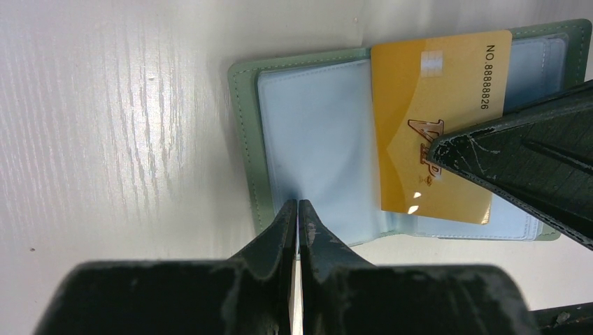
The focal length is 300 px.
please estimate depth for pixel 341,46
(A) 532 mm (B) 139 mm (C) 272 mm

B

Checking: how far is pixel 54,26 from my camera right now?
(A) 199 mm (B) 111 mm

B

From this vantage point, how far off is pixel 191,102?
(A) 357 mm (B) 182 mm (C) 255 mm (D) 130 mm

D

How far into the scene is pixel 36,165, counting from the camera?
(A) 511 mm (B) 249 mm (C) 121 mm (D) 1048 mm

C

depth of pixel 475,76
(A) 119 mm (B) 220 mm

A

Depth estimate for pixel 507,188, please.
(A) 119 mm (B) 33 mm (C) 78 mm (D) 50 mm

A

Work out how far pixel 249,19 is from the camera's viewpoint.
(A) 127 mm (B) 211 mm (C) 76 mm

A

